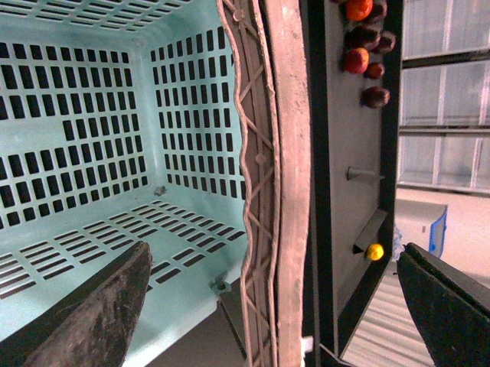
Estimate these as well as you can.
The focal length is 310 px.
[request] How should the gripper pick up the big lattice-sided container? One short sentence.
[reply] Grip it by the rim and keep it level so nothing inside spills.
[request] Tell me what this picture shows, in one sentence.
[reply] A tilted close view of a pale slotted plastic basket beside a long pinkish-brown strip, with dark gripper fingers at the lower edges and small red and yellow round items on a grey surface to the right.
[request] How far do I need to slide sideways to line up with the basket located at <77, 115>?
[reply] Maybe 19.1 centimeters to the left.
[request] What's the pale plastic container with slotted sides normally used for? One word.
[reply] Storage
